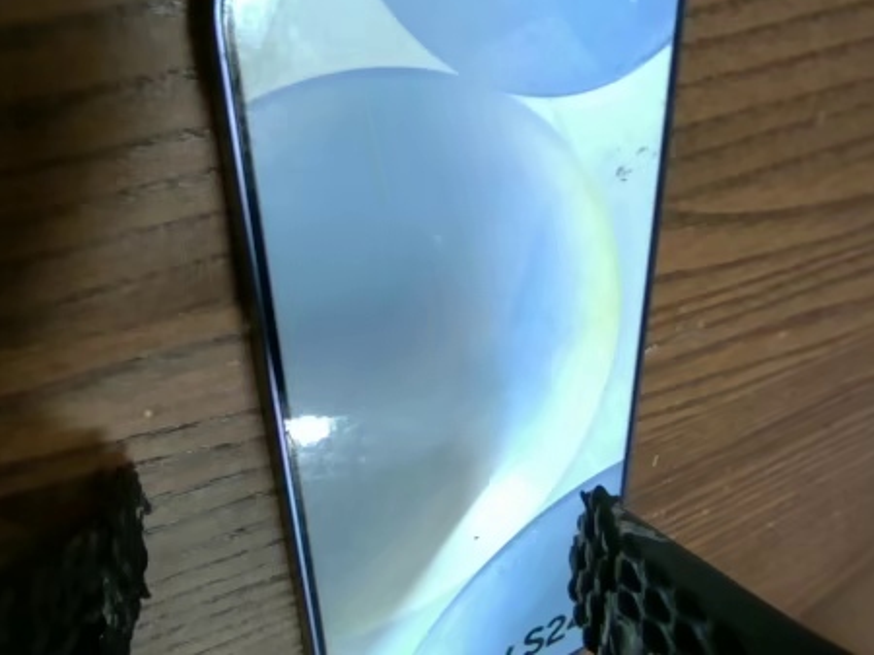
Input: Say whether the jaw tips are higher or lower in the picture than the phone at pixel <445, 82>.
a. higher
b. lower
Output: b.
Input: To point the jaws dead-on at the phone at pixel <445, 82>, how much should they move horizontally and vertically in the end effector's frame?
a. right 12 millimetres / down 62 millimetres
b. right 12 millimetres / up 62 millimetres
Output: b.
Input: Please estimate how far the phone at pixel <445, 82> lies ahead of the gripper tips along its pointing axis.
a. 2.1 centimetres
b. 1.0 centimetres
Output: a.
